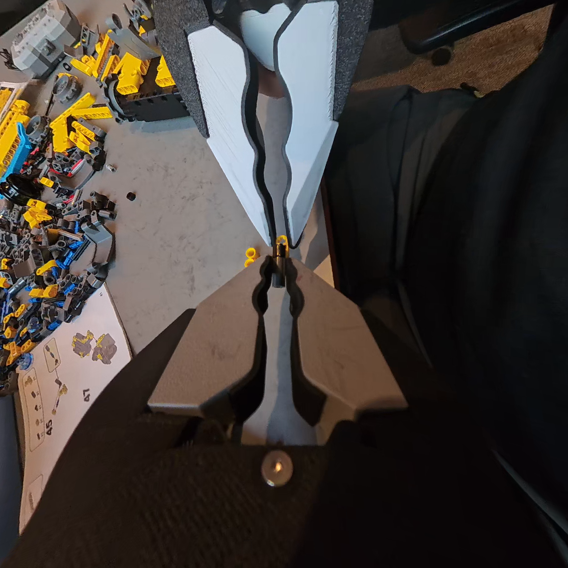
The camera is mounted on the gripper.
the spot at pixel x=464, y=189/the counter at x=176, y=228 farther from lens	counter at x=176, y=228
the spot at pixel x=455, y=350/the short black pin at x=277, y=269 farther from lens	spot at pixel x=455, y=350
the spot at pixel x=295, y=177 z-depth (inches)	5
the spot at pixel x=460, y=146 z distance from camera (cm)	20
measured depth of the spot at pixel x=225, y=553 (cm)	4
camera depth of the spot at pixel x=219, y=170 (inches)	9
